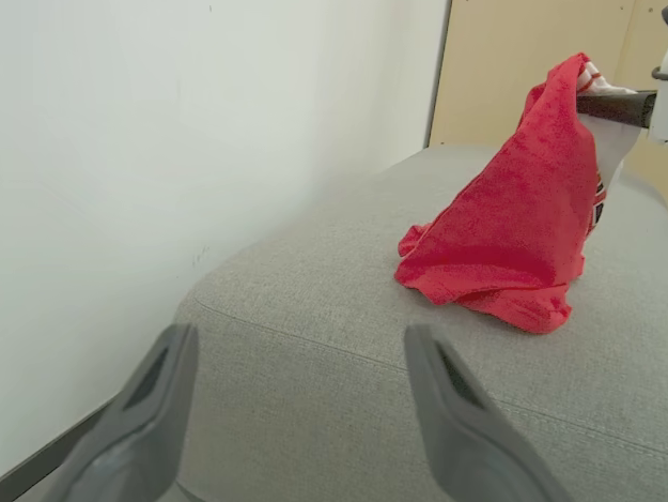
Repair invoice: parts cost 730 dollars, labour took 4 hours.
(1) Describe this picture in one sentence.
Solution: A red cloth is being held up by a dark and white gripper-like device over a grey fabric surface, with a white wall to the left and two blurred grey gripper fingers in the foreground.
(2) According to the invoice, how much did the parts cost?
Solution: 730 dollars
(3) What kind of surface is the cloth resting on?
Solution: It is resting on a grey, fabric-covered surface that looks like upholstery.
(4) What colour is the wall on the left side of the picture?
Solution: The wall on the left is white.
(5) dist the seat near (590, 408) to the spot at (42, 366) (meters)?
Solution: 0.667
